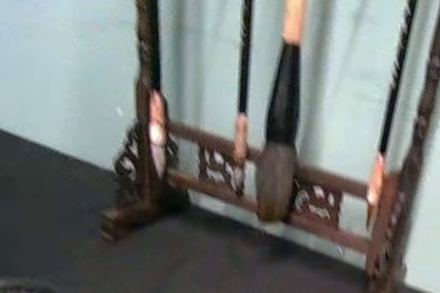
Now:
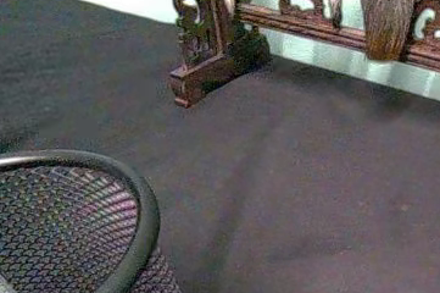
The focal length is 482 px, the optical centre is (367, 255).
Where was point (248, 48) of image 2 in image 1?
[171, 200]
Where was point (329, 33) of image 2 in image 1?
[233, 198]
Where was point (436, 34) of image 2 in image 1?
[310, 209]
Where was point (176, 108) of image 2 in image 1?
[103, 242]
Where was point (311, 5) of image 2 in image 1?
[222, 178]
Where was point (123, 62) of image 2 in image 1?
[62, 199]
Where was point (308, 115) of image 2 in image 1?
[213, 255]
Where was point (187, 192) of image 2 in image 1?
out of view
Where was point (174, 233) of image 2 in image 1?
out of view
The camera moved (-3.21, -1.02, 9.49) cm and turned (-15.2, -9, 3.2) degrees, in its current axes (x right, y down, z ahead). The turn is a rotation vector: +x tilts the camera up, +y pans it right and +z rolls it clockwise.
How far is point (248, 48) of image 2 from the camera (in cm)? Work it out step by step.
Match in image 1: (171, 200)
Lens distortion: small
Without the rotation = (171, 200) rotated by (15.2, 9, -3.2) degrees = (239, 79)
Parallax in y = 79 - 48 = 31 px
Pixels from centre = 79 - 255 = -176 px
Depth = (focal length * move down - pixels from centre * move ahead) / parallax = (482 * (-1.02) - (-176) * 9.49) / 31 = (-491.64 - (-1670.24)) / 31 = 1178.6 / 31 = 38.0 cm
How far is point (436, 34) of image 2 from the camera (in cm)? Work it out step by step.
Match in image 1: (310, 209)
Lens distortion: small
Without the rotation = (310, 209) rotated by (15.2, 9, -3.2) degrees = (379, 75)
Parallax in x = 379 - 436 = -57 px
Pixels from centre = 379 - 367 = 12 px
Depth = (focal length * move right - pixels from centre * move ahead) / parallax = (482 * (-3.21) - 12 * 9.49) / (-57) = (-1547.22 - 113.88) / (-57) = -1661.1 / (-57) = 29.1 cm
